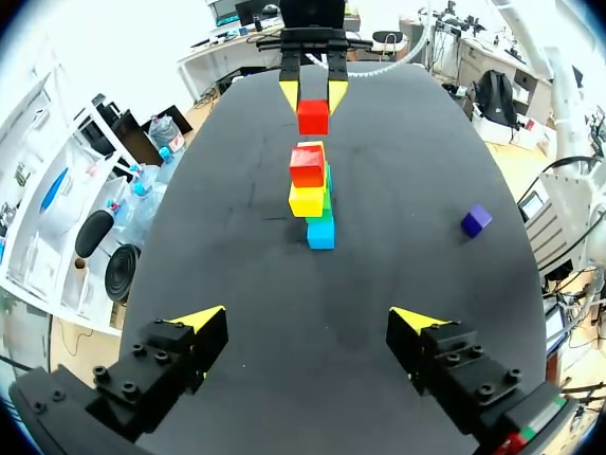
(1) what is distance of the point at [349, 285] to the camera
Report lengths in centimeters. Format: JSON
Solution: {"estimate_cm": 25.4}
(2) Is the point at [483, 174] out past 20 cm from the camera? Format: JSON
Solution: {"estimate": true}
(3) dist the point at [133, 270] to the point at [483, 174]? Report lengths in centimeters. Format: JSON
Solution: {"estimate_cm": 130.9}
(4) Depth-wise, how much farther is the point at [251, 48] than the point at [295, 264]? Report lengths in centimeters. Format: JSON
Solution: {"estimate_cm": 200.7}
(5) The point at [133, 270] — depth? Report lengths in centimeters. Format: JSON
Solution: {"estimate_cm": 84.1}
